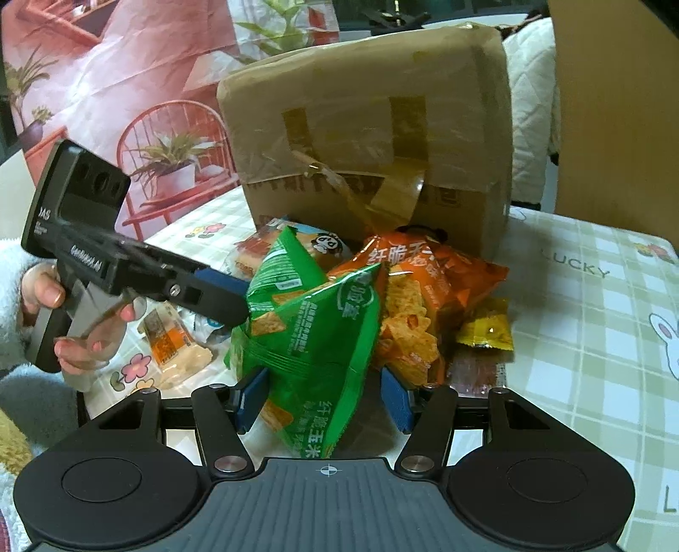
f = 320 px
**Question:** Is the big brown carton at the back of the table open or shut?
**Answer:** Taped shut

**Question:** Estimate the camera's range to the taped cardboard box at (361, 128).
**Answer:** Its depth is about 23.4 centimeters.

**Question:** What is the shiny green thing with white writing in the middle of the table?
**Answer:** A bag of snacks

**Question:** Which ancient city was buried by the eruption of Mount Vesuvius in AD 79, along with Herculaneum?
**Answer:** Pompeii was buried by that eruption.

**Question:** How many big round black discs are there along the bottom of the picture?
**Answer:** There are two big round black discs.

